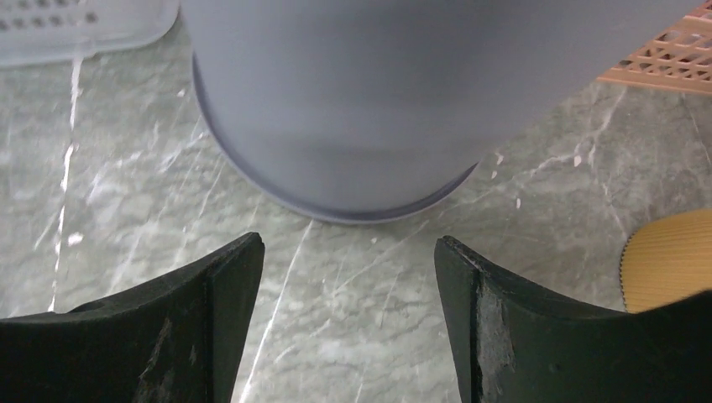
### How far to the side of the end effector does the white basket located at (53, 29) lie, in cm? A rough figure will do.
Left: 20 cm

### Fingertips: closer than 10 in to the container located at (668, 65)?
No

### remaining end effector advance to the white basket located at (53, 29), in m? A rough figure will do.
0.16 m

